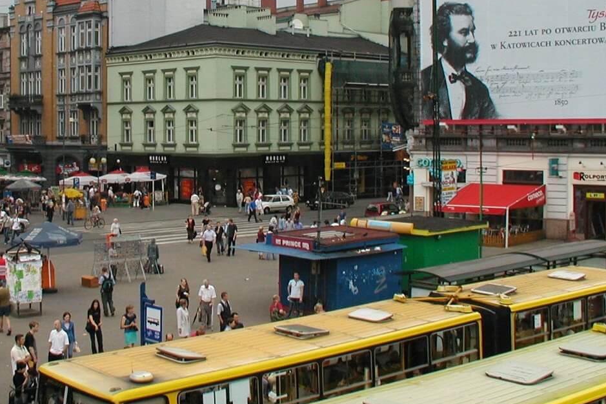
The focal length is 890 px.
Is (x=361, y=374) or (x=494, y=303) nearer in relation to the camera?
(x=361, y=374)

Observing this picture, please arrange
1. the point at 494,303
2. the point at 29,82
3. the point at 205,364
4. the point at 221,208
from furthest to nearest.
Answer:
the point at 29,82 > the point at 221,208 > the point at 494,303 > the point at 205,364

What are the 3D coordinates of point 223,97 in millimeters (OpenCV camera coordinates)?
(-5537, -7320, 61713)

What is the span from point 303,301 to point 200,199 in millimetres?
35084

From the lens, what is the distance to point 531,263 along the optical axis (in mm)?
22152

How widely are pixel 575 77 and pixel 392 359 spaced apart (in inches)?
1300

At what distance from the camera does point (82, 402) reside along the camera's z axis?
36.5ft

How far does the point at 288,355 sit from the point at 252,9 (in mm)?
62492

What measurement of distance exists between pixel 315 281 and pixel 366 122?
48.2m

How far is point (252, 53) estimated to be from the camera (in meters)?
63.5

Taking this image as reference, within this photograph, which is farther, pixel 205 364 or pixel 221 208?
pixel 221 208

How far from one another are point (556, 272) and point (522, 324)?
3608 millimetres

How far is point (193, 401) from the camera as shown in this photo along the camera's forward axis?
37.8 feet

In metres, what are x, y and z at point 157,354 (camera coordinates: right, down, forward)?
(-2.04, 2.15, 12.47)

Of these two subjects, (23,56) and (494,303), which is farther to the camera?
(23,56)

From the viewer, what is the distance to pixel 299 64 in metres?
67.1

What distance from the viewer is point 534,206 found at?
44777 mm

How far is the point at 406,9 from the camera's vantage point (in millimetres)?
52226

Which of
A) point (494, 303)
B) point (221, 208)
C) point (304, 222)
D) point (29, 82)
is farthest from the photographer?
point (29, 82)

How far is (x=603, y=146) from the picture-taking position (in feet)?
142

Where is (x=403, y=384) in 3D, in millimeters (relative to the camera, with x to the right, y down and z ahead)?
(1252, 2299, 11475)

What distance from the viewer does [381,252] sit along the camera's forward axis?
26078 mm

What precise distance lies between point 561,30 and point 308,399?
35.4m
